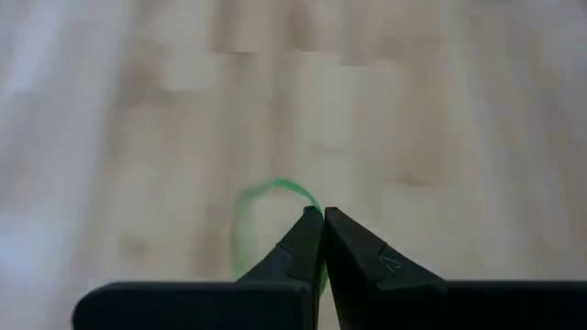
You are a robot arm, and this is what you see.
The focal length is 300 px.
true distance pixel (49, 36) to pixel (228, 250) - 32.4 cm
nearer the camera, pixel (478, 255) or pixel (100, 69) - pixel (478, 255)
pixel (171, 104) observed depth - 28.7 cm
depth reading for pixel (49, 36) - 33.1 cm
